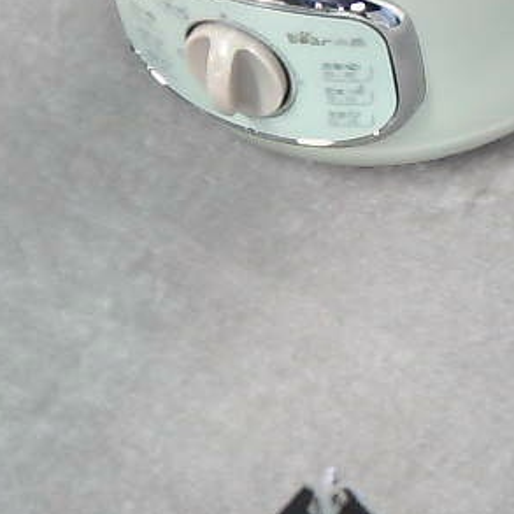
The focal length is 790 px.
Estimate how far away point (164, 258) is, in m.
0.36
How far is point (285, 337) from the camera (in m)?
0.34
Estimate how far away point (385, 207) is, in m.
0.36
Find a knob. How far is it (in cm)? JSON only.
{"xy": [244, 81], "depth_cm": 27.9}
